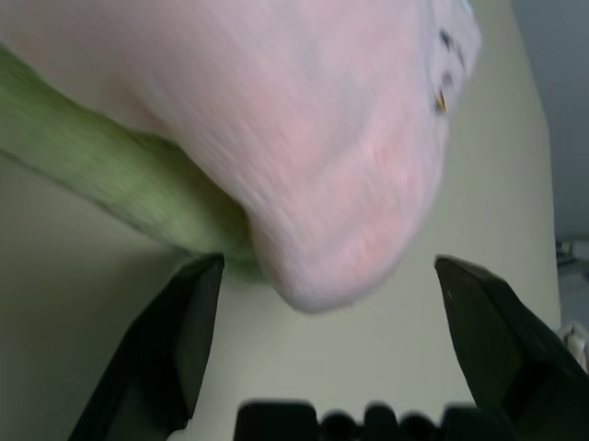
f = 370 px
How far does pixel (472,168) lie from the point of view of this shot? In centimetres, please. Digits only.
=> 47.1
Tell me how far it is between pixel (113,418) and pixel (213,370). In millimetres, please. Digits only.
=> 98
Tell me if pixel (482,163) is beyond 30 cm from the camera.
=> Yes.
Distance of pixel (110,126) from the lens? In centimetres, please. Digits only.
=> 10.6
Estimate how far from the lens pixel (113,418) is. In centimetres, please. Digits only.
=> 6.3
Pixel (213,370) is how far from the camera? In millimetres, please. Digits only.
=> 156
